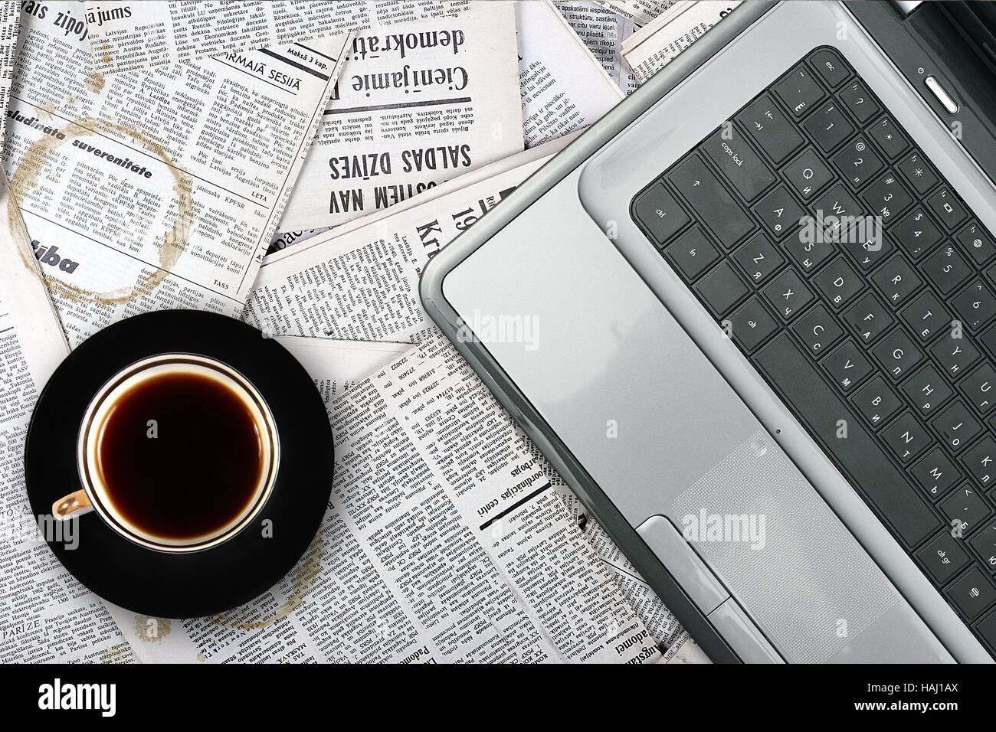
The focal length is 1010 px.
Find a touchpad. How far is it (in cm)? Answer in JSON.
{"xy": [782, 553], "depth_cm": 42.2}
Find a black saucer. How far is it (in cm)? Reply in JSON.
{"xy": [227, 558], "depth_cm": 44.0}
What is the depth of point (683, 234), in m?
0.409
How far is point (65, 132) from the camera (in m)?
0.466
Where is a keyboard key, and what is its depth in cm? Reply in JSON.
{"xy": [852, 447], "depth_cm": 40.9}
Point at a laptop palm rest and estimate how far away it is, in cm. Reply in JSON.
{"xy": [678, 442], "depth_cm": 42.4}
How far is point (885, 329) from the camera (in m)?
0.408
